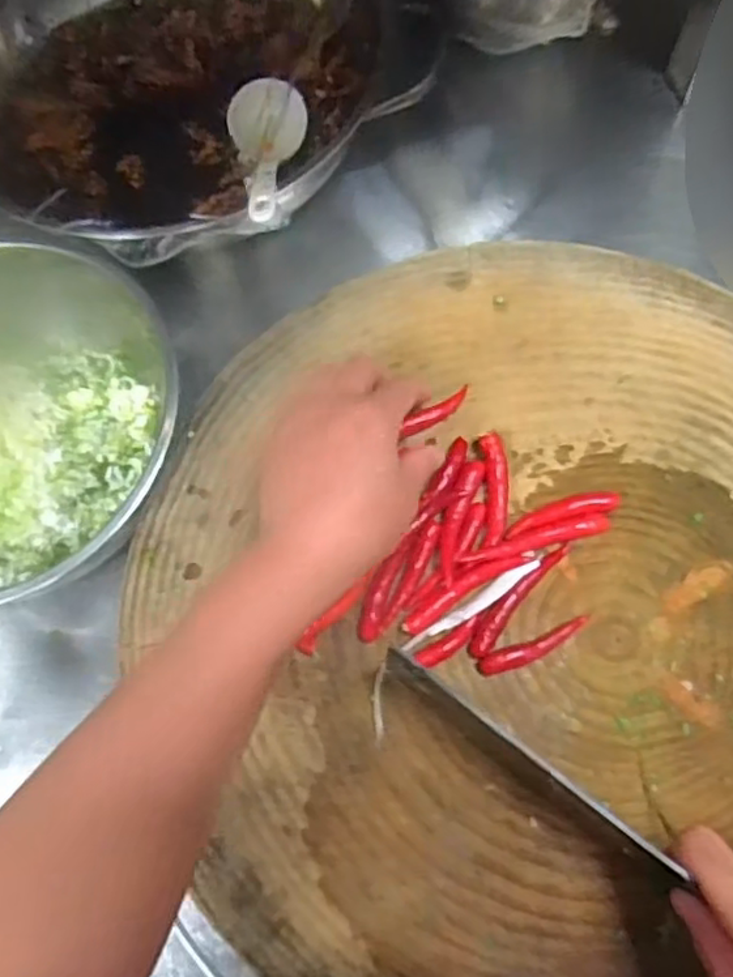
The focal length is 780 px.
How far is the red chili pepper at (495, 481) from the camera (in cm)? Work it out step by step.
Edge pixels: (490, 431), (497, 544)
Physical span ≈ 6.6 cm
Span in the image = √((497 − 490)² + (544 − 431)²) = 113 px
Depth = focal length × physical span ÷ span in the image = 780 × 6.6 ÷ 113 = 45.6 cm
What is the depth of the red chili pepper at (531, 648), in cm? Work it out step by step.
Edge pixels: (475, 665), (586, 622)
Physical span ≈ 6.5 cm
Span in the image = √((586 − 475)² + (665 − 622)²) = 119 px
Depth = focal length × physical span ÷ span in the image = 780 × 6.5 ÷ 119 = 42.6 cm
